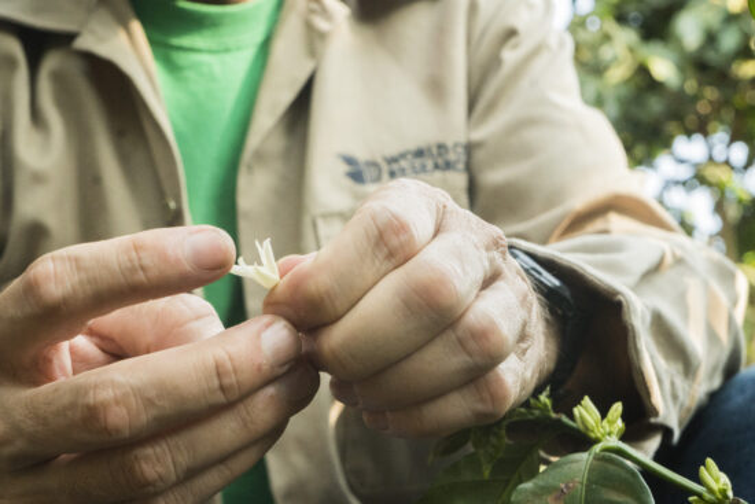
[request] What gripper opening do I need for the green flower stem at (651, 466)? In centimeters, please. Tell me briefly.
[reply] Around 0.4cm, I'd say.
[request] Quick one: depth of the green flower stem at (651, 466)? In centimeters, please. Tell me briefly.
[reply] That's 34.8cm.
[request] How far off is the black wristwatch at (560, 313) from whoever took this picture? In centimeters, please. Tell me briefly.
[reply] 46.9cm, roughly.
